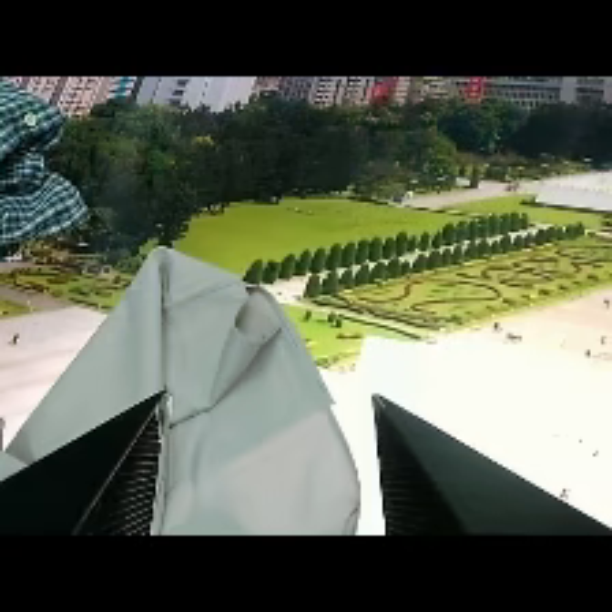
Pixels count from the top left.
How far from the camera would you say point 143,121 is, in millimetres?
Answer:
The depth is 642 millimetres.
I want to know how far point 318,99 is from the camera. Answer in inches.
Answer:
I'd estimate 24.0 inches.
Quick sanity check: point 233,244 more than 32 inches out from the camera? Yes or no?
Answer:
No.
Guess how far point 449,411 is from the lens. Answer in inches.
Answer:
Looks like 19.3 inches.
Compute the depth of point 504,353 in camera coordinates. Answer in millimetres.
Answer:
Close to 497 millimetres.
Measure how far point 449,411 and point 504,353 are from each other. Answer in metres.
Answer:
approx 0.064 metres
